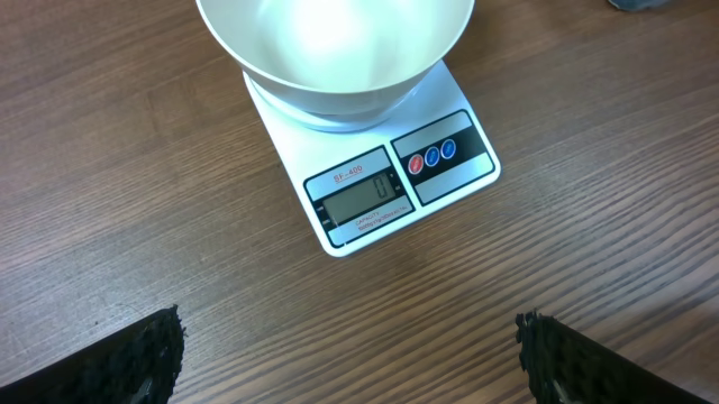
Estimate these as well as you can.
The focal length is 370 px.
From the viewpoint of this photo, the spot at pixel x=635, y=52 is 335 mm away.
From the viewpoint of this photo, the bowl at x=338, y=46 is 274 mm away.
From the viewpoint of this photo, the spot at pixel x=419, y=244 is 283 mm away.
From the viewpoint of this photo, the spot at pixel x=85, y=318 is 258 mm away.
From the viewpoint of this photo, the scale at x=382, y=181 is 272 mm away.
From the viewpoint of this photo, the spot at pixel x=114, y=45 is 306 mm away.
